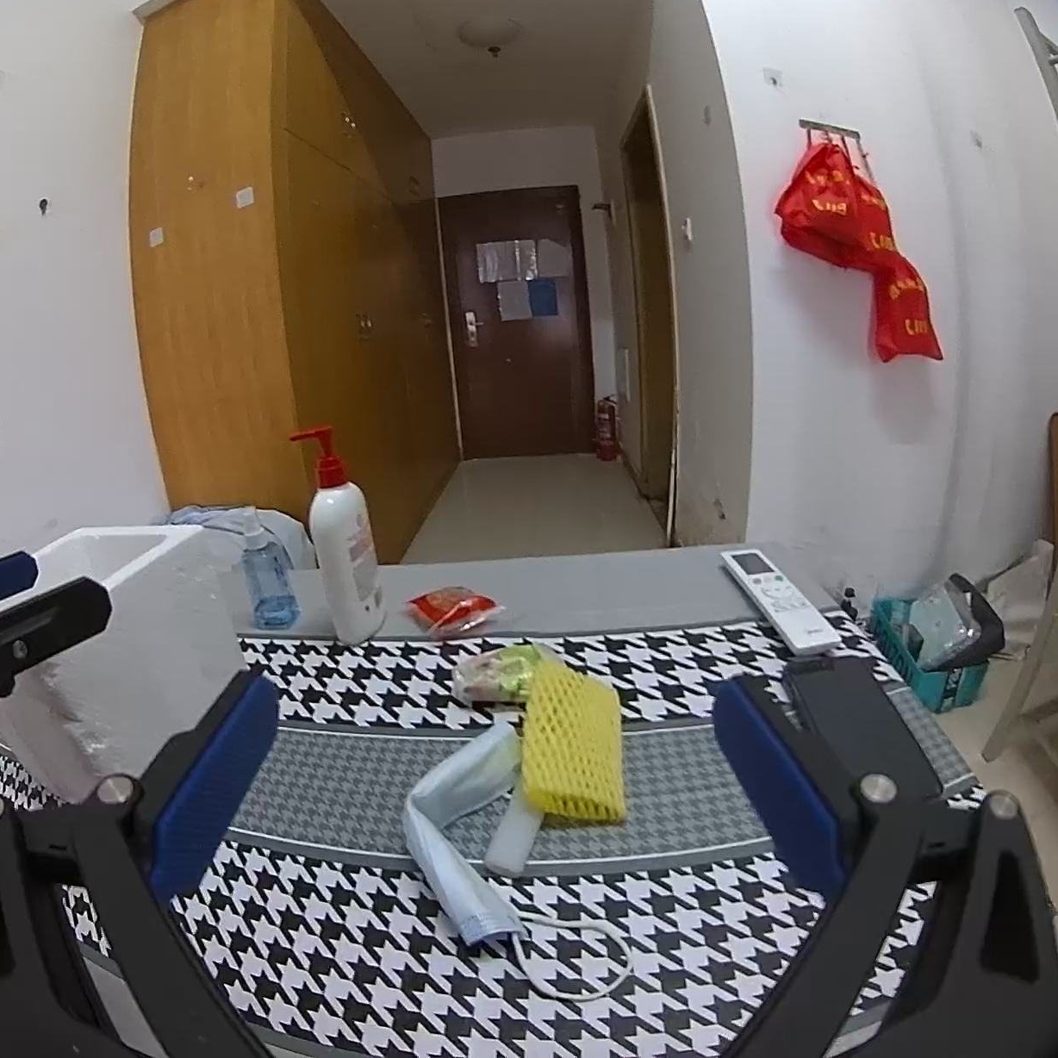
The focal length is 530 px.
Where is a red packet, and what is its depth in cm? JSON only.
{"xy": [453, 608], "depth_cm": 47.9}
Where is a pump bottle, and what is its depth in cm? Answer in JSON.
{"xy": [344, 559], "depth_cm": 44.9}
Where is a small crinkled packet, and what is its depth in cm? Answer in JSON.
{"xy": [494, 675], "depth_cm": 37.4}
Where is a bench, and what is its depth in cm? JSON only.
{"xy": [357, 955], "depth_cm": 19.4}
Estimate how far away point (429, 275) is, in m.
3.228
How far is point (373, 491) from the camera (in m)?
2.133
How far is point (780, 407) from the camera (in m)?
1.215
